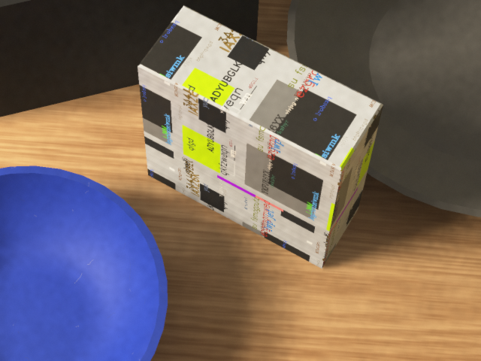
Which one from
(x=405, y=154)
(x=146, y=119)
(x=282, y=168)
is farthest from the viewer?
(x=405, y=154)

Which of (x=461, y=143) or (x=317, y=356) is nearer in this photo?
(x=317, y=356)

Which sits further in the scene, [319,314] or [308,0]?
[308,0]

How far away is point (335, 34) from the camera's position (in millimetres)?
484

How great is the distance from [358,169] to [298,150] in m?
0.036

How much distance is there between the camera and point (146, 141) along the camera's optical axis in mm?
440

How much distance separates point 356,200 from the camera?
443mm

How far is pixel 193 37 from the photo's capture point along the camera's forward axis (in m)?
0.402

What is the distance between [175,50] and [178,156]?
5.0cm

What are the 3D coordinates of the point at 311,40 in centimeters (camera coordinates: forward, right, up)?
(47.5, 2.9, 5.6)

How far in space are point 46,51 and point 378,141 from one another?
132 millimetres

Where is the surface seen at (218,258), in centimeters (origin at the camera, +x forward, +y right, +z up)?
(44.8, -0.8, -3.0)

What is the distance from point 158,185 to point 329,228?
8.0 cm

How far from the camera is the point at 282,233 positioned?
44.0 centimetres

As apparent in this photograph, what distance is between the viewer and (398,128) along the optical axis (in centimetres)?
47.2

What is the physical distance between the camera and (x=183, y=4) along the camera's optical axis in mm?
447

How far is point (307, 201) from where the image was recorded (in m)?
0.409

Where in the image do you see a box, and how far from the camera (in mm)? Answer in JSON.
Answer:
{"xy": [255, 134], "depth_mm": 390}
